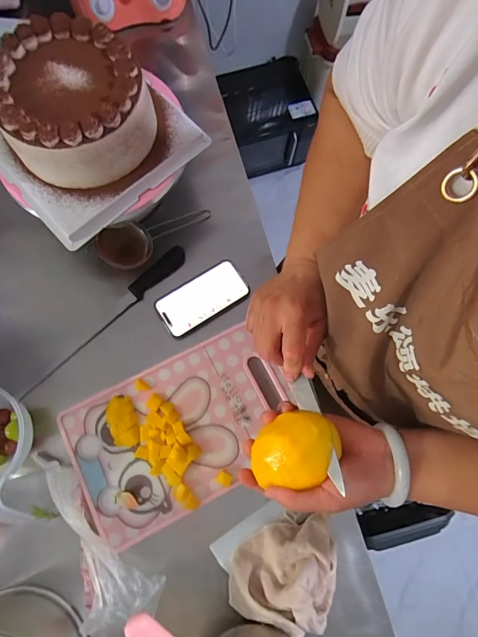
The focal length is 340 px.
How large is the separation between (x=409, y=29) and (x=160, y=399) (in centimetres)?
49.4

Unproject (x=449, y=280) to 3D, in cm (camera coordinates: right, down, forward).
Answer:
(15.2, -2.7, 25.6)

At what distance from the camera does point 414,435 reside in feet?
1.116

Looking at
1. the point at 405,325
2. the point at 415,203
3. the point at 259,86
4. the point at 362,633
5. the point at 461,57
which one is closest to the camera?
the point at 461,57

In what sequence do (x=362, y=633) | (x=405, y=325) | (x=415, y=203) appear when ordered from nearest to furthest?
(x=415, y=203) → (x=405, y=325) → (x=362, y=633)

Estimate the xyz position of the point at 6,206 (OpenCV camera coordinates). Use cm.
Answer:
(-52.1, -24.9, 75.2)

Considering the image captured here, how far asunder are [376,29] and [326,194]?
138 mm

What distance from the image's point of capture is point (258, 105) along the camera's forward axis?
1.371 metres

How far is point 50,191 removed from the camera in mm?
482

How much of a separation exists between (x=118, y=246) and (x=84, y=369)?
223 mm

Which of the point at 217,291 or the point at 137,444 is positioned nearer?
the point at 137,444

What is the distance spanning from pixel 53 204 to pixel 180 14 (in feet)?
1.828

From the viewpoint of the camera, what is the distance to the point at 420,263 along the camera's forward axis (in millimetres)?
259

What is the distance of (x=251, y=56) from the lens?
1200 mm

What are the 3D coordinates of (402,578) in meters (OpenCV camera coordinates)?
(0.562, 0.901, 1.178)

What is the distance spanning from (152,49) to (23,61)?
0.439 m

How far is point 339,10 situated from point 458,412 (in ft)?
4.475

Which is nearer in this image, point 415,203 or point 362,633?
point 415,203

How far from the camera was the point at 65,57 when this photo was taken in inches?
17.60

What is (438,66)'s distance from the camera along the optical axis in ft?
0.718

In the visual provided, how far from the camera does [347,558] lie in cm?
50.5

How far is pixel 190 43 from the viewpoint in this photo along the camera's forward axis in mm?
840

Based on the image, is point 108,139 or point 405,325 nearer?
point 405,325
